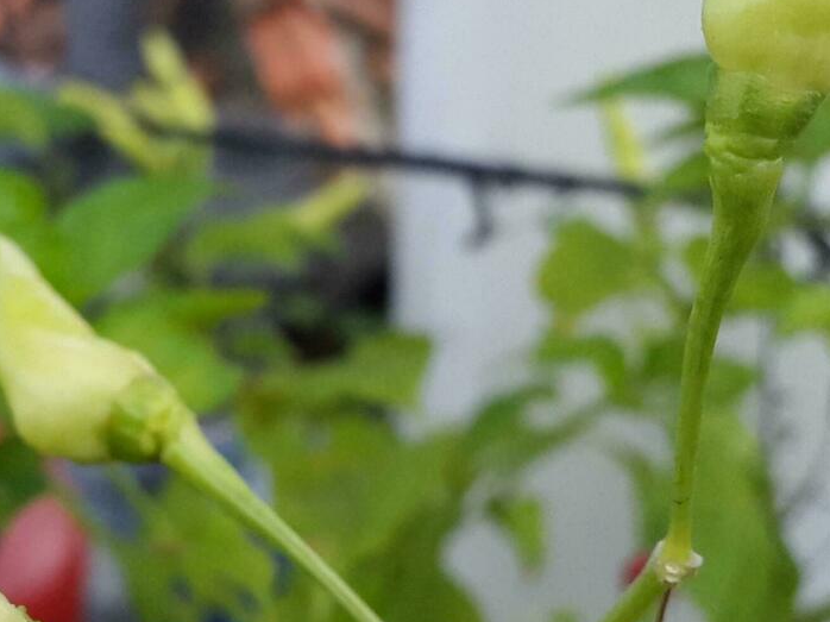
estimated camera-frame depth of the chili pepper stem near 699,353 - 12.8 centimeters.
